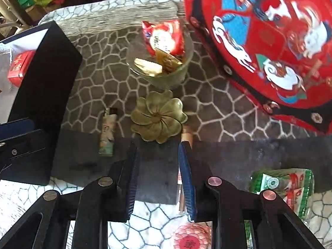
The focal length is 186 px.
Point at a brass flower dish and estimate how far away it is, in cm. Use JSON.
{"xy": [158, 115], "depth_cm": 28.8}
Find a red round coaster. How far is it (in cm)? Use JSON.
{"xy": [190, 241], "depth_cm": 17.1}
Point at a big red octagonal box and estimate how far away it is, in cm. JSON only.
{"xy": [283, 29], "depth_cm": 12.9}
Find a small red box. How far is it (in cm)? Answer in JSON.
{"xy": [21, 67], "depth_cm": 32.3}
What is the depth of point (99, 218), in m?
0.057
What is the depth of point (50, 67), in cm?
28.4
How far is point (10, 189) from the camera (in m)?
0.289
